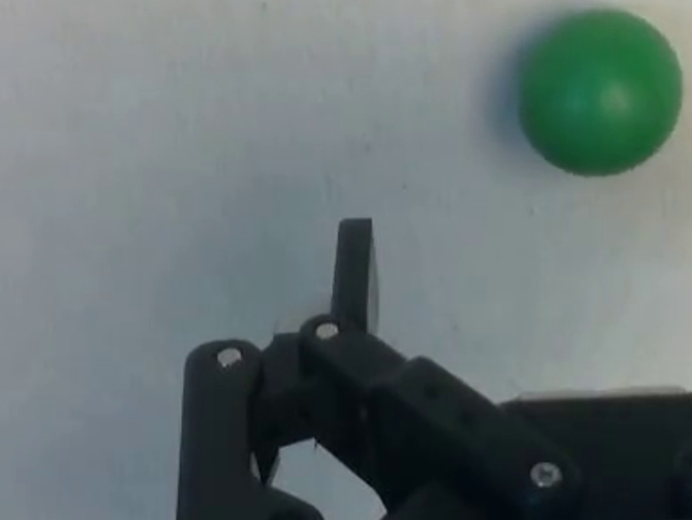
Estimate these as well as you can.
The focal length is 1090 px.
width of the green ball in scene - 0.043 metres
